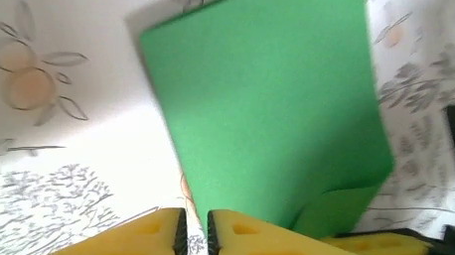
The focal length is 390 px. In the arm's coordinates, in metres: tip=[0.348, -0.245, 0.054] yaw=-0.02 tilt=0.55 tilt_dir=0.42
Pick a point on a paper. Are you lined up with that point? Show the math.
Paper: pixel (266, 95)
Spot straight below the gripper: (139, 167)
Error right in the picture ≈ 0.051 m
Error up in the picture ≈ 0.018 m
Picture right, in the arm's axes = (cos(yaw), sin(yaw)) = (cos(-0.02), sin(-0.02)) = (1.000, -0.020)
Picture up, in the arm's axes = (-sin(yaw), cos(yaw)) = (0.020, 1.000)
Move = error right × picture right + error up × picture up = 0.051 × (1.000, -0.020) + 0.018 × (0.020, 1.000) = (0.051, 0.017) m
Goal = tip + move = (0.348, -0.245) + (0.051, 0.017) = (0.399, -0.228) m
Length of the move = √(0.051² + 0.017²) = 0.054 m
Lined up (within 0.02 m)? 0.054 ≥ 0.02, so no
